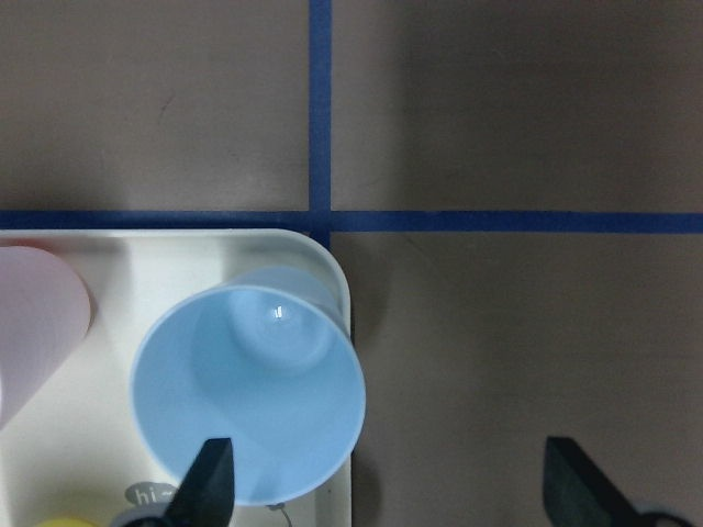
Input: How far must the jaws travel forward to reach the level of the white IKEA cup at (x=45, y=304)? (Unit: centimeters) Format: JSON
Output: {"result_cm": 4.6}
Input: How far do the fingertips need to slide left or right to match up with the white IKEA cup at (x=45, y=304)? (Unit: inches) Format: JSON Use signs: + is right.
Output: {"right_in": -5.3}
